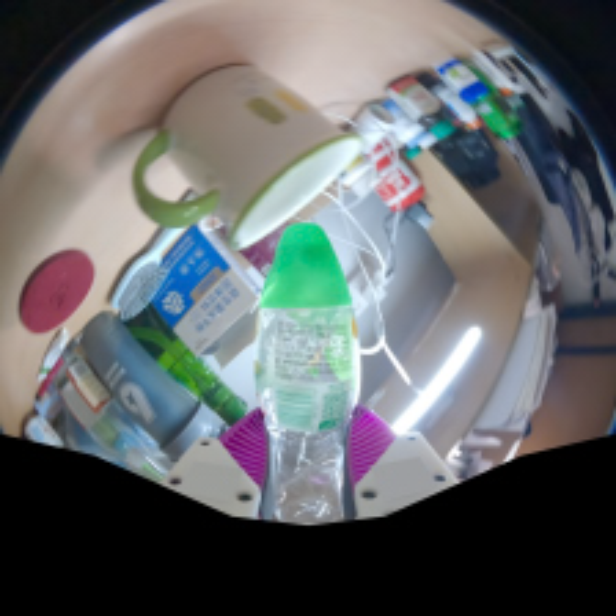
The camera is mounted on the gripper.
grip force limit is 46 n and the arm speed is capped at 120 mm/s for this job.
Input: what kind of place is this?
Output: a cluttered desk or tabletop indoors
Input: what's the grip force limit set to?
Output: the grip force limit is 46 n.
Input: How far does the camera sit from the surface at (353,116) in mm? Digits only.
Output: 286
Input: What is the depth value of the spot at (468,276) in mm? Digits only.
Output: 527
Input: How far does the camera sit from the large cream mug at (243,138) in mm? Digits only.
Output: 82
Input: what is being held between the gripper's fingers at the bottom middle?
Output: it's a clear plastic bottle with a label on it.
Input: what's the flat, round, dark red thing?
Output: it looks like a round coaster or lid.
